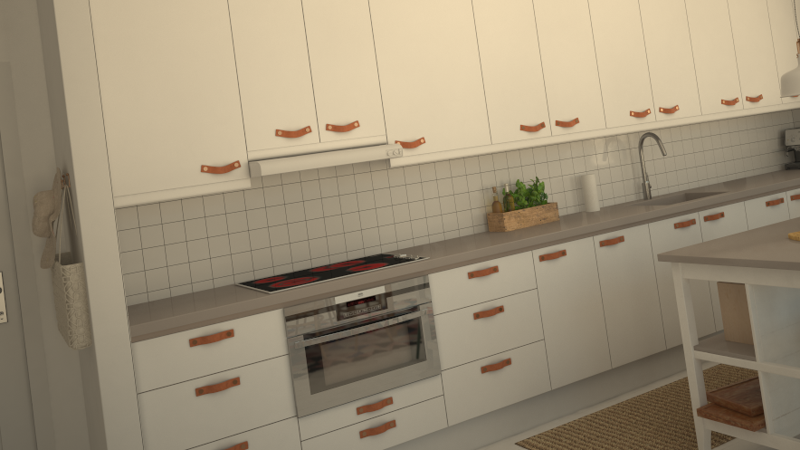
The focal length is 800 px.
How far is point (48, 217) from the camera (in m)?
3.057
